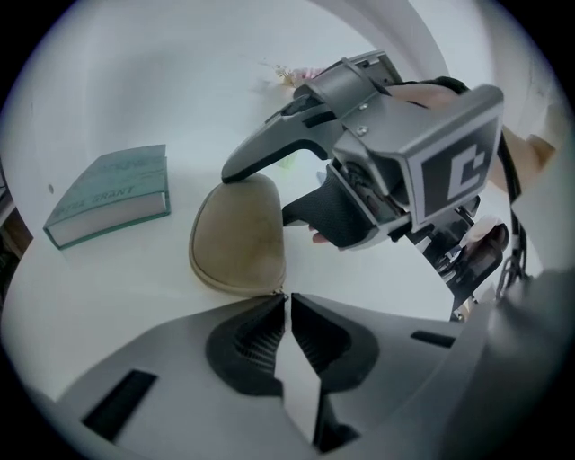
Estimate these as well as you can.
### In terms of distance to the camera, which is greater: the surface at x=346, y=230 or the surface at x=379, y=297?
The surface at x=379, y=297.

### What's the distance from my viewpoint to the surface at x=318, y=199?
146 millimetres.

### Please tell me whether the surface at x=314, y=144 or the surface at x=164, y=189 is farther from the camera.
The surface at x=164, y=189.

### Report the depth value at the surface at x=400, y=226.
92 millimetres.

